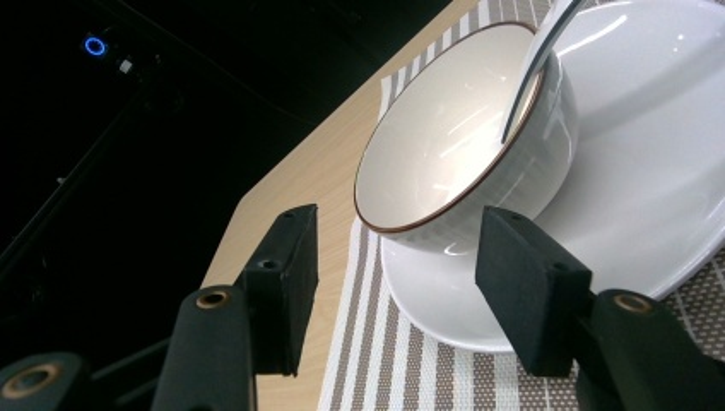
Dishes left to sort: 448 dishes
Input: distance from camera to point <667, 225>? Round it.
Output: 0.14 m
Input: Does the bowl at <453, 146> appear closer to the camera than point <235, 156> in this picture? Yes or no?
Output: yes
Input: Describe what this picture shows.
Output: A robot gripper's black fingers reach toward a white bowl with a utensil in it, resting on a white plate over a striped placemat on a wooden table.
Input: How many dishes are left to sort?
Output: There are 448 dishes left to sort.
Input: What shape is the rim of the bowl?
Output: Round
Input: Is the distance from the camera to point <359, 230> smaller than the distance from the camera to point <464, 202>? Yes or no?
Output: no
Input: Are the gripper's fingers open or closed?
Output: Open
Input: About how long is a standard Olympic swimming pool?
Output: 50 metres
